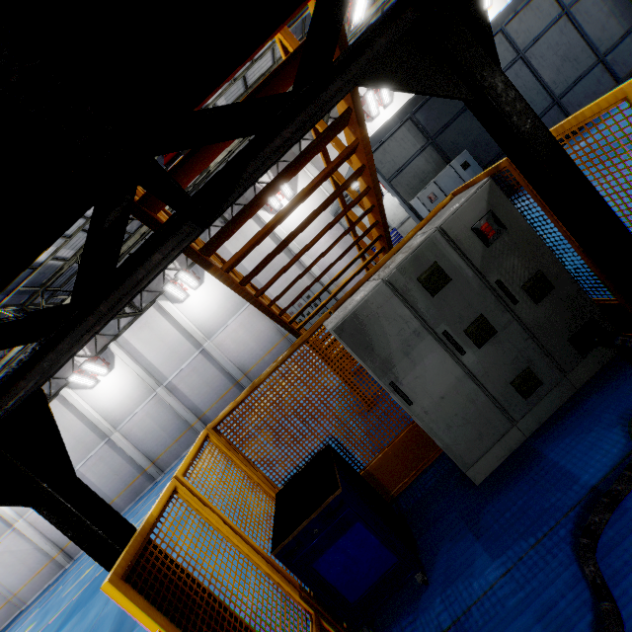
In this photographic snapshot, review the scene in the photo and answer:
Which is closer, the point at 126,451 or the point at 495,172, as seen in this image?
the point at 495,172

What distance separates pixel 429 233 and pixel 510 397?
1797 millimetres

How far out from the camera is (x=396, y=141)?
33.1ft

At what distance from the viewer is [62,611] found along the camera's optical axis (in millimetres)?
11930

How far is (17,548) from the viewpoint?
19.7 m

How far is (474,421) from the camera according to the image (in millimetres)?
3105

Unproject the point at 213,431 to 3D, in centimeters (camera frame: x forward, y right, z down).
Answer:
(367, -119, 134)

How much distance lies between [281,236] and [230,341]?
7.20m

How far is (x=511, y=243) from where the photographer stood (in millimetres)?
3000

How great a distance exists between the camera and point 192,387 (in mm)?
19734

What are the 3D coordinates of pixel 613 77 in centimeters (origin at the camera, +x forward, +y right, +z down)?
(1043, 983, -787)

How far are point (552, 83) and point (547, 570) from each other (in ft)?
45.3

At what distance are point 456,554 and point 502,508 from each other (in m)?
0.58

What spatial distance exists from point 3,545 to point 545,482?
30.1 m

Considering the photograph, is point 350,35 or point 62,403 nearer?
point 350,35

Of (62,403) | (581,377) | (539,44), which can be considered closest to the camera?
(581,377)

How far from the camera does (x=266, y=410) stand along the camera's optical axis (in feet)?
12.2

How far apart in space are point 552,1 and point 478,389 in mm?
14226

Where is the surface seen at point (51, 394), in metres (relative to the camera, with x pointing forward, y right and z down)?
(19.19, -16.04, 4.77)

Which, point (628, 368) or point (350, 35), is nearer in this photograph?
point (628, 368)

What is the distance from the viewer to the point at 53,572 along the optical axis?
20.0 metres

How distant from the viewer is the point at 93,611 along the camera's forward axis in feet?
30.2

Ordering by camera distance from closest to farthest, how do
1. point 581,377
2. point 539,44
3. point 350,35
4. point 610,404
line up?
1. point 610,404
2. point 581,377
3. point 539,44
4. point 350,35
